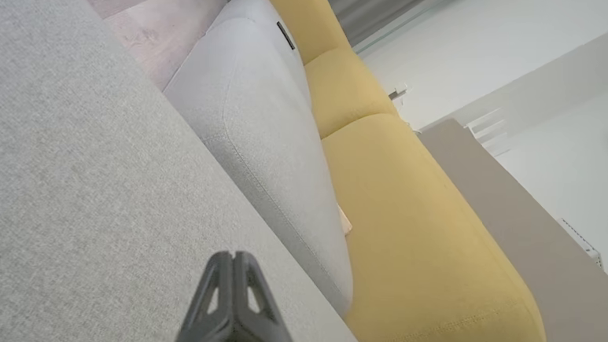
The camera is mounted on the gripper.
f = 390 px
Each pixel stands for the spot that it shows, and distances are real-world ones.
The straight-line distance between point (48, 173) and point (367, 125) is 1.60 meters.
From point (571, 79) to point (445, 86) it is 0.54 meters.
Relative to the camera, point (48, 173) sits at a depth of 0.19 meters.
Seen from the camera, point (445, 86) lies at a depth of 2.33 meters.
Of point (6, 251) and point (571, 79), the one in front from the camera's view is point (6, 251).
The camera depth at point (367, 125) is 1.72 meters.
